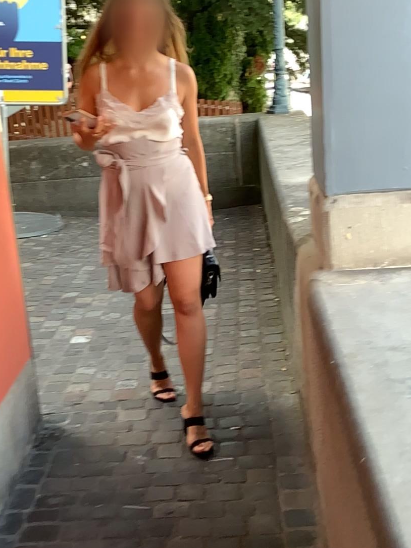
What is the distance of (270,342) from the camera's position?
3.82 m

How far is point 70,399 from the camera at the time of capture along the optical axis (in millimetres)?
3320

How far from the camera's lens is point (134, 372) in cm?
356

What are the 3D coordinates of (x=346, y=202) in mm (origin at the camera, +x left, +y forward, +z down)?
(-409, 2355, -209)

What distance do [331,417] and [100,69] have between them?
5.00 feet

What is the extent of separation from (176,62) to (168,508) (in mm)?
1486

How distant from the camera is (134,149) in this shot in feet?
8.94

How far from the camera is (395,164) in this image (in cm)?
234

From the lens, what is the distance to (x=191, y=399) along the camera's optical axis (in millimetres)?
2779

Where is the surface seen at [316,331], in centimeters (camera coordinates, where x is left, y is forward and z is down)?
(-28, 208, 14)

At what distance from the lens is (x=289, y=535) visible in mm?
2334

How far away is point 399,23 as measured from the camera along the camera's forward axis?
86.6 inches

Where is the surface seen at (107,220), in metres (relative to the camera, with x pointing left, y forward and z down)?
(0.34, 2.84, -0.19)

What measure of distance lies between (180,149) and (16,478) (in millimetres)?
1241

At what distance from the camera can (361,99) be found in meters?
2.28
